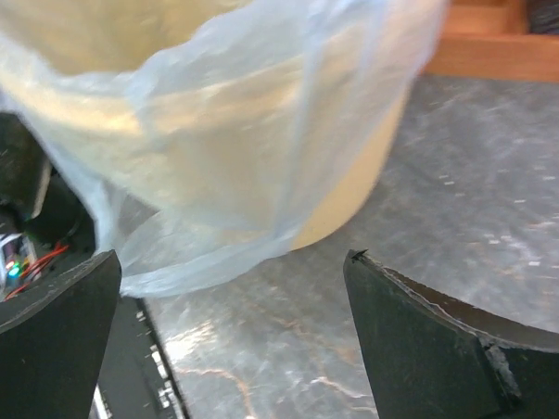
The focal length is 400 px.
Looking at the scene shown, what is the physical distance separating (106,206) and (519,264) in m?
0.314

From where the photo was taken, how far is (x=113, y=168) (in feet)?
0.533

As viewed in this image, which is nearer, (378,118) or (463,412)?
(463,412)

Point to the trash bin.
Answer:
[344, 204]

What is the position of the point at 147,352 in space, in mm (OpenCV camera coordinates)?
(-115, 125, 338)

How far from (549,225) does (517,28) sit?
17.3 centimetres

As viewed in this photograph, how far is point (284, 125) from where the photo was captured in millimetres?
140

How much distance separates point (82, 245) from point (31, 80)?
273mm

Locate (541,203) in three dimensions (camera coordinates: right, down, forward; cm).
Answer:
(21.4, -0.5, 35.3)

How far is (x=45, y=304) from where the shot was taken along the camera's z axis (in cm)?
8.8

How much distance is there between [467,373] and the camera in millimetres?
75

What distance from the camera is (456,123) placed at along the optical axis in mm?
390

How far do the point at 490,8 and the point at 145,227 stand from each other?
412 mm

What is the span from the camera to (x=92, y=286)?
0.374 feet

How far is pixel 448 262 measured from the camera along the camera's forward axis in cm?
34.3

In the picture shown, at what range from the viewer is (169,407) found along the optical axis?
1.049 feet

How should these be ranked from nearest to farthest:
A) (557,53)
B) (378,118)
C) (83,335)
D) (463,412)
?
(463,412), (83,335), (378,118), (557,53)

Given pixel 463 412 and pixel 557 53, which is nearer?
pixel 463 412
